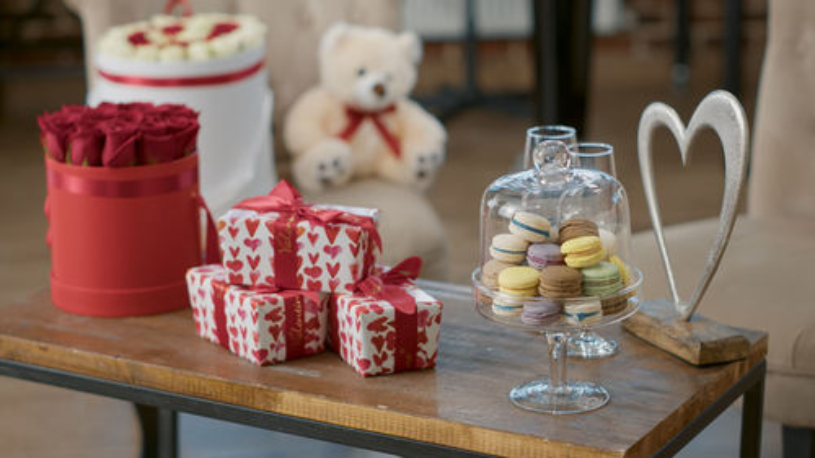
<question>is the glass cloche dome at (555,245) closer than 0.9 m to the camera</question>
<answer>No</answer>
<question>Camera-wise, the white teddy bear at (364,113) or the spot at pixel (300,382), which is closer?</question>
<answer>The spot at pixel (300,382)</answer>
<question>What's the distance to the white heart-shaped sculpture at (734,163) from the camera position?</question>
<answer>About 1.96 m</answer>
